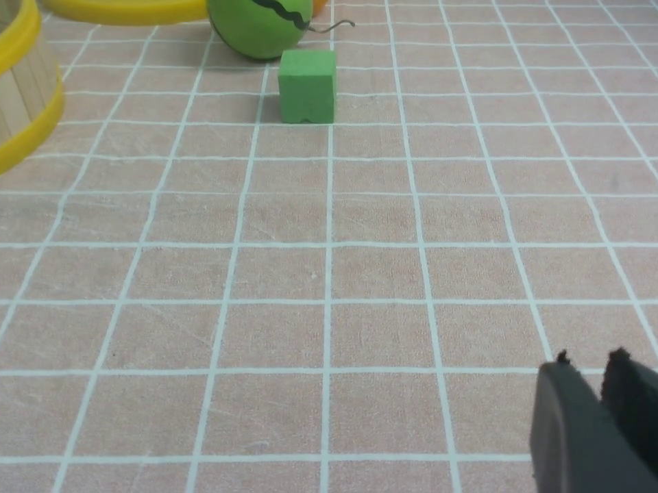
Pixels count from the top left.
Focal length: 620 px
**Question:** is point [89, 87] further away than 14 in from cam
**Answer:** yes

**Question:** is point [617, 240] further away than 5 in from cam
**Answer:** yes

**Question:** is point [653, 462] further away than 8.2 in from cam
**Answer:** no

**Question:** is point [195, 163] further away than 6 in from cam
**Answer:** yes

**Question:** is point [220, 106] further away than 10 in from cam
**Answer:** yes

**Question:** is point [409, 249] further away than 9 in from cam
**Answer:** yes

